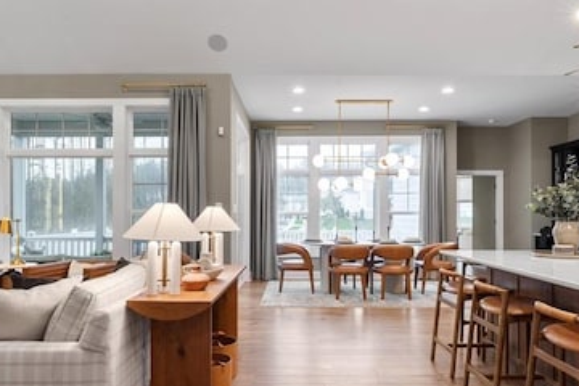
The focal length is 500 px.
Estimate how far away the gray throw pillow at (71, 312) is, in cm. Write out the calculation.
Endpoints: (83, 284), (58, 342)
Actual size ≈ 31.0 cm
Size in pixels = √((83 − 58)² + (342 − 284)²) = 63 px
Depth = focal length × actual size / size in pixels = 500 × 31.0 / 63 = 246.0 cm
